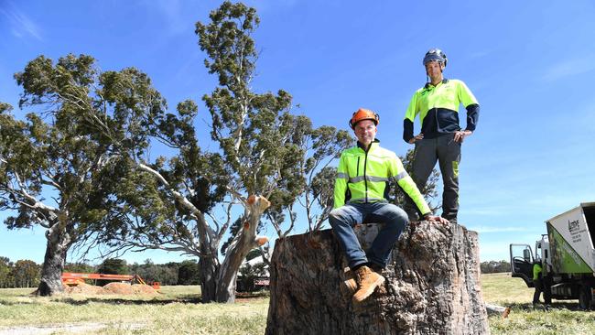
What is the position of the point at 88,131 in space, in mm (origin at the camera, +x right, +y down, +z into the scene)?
(-9820, -1698, 21703)

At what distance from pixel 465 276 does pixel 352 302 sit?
1063mm

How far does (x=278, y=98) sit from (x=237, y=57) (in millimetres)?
3209

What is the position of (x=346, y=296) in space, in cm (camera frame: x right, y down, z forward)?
(38, 100, 360)

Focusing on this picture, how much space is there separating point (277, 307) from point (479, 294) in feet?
5.69

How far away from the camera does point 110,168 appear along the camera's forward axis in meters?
25.7

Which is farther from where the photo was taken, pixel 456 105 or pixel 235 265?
pixel 235 265

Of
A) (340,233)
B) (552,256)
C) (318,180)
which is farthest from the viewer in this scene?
(318,180)

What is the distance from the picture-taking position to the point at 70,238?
26.7 metres

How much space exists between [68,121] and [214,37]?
8.52 m

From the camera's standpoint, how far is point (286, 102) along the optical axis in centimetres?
2486

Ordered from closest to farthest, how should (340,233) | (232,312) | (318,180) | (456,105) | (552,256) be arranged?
(340,233) → (456,105) → (232,312) → (552,256) → (318,180)

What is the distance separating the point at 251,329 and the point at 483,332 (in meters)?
4.04

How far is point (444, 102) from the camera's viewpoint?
4.66 metres

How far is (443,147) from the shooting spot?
178 inches

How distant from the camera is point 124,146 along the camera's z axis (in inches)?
867

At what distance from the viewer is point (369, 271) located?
3346 millimetres

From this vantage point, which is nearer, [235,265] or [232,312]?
[232,312]

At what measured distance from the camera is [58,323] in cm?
1007

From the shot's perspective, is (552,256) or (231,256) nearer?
(552,256)

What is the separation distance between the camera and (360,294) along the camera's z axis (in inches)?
127

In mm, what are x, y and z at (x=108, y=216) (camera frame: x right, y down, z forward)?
(-9680, 2508, 23672)

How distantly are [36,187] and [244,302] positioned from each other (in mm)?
13939
